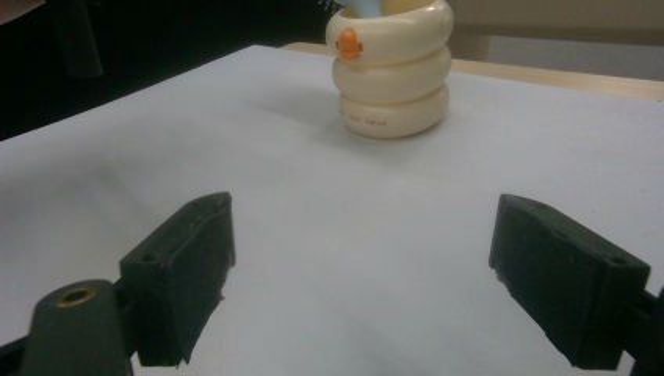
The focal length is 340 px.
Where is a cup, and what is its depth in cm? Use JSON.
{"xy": [392, 66], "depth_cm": 26.4}
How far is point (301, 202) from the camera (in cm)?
25.3
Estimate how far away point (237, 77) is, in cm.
49.8
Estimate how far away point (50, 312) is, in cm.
5.5
